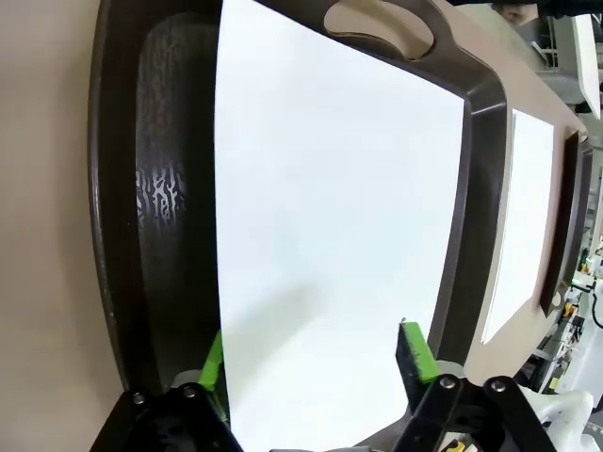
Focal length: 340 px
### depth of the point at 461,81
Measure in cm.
22.4

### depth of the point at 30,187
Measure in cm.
10.3

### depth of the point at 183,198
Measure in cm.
13.9

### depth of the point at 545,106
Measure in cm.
39.1

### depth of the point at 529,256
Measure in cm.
44.4

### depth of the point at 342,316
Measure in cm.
20.4

